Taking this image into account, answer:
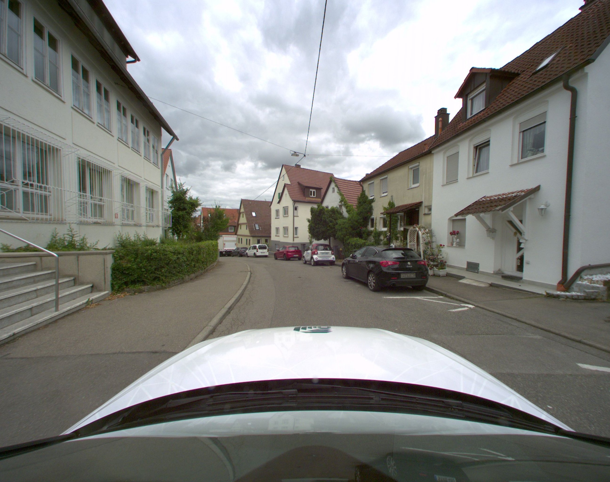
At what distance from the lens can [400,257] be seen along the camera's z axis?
690cm

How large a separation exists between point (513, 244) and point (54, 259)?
13.0m

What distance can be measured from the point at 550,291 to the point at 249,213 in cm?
4129

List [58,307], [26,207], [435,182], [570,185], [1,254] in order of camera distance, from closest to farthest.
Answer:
[58,307] < [1,254] < [26,207] < [570,185] < [435,182]

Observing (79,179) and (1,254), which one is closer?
(1,254)

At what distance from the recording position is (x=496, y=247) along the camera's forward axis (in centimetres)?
838

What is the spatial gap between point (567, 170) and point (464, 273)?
4279mm

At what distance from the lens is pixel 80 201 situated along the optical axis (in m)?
6.25

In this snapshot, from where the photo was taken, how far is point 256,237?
40.8 metres

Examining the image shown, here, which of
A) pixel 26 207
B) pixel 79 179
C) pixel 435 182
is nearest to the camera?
pixel 26 207

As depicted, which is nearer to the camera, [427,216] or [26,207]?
[26,207]

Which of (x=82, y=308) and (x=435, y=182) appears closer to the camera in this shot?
(x=82, y=308)

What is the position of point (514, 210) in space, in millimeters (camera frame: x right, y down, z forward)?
(6851, -978, 7628)

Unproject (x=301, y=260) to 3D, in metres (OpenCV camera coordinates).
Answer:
(-0.70, 1.90, 20.67)

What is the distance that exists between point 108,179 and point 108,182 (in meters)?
0.13

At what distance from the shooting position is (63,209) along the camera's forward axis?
6.54 m

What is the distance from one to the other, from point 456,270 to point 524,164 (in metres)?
4.35

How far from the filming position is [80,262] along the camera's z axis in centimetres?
518

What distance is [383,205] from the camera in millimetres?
16097

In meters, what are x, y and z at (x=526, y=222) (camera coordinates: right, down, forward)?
(6.86, -0.54, 7.20)

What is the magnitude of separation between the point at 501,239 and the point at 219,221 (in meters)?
17.6

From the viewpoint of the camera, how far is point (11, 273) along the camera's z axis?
4.33 meters

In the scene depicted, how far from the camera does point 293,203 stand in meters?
31.0
